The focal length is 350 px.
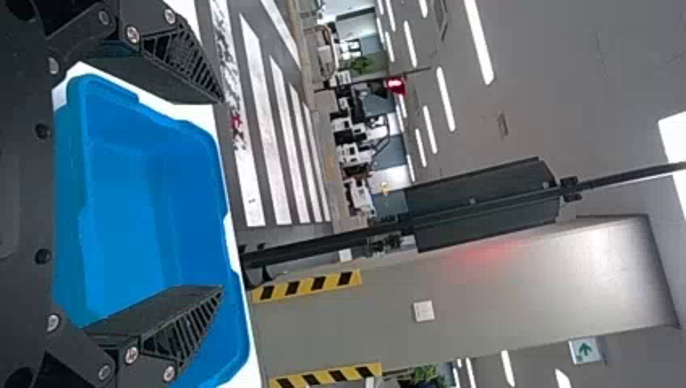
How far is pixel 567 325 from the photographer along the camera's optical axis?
2264 millimetres

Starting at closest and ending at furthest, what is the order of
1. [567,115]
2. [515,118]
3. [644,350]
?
[644,350] < [567,115] < [515,118]

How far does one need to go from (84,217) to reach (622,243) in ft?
9.257

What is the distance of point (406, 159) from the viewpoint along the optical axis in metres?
7.568

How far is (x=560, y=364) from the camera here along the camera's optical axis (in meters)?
3.548

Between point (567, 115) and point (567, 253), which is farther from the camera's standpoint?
point (567, 115)

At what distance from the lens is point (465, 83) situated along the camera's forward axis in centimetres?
544.7

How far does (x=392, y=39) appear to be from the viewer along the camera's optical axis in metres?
7.076

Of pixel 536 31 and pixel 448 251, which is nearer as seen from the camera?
pixel 448 251

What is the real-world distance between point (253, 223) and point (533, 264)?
81.89 inches

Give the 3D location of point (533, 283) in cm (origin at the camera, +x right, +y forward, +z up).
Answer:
(122.1, 231.1, -60.6)

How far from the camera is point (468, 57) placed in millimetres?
5050

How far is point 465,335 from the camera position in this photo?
233.2 cm

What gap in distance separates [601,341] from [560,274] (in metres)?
1.277

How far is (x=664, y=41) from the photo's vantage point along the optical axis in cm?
194.1

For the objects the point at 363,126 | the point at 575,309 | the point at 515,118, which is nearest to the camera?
the point at 575,309

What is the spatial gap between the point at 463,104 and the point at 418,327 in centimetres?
433.7

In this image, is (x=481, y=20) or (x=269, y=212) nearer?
(x=269, y=212)

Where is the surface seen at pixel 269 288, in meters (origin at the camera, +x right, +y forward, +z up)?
(-0.569, 2.523, -0.693)

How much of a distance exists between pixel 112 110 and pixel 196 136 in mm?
135

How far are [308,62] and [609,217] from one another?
595.1cm

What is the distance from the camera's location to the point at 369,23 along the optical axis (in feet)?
24.531

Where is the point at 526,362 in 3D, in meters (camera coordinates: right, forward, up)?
(2.202, 4.309, -2.115)
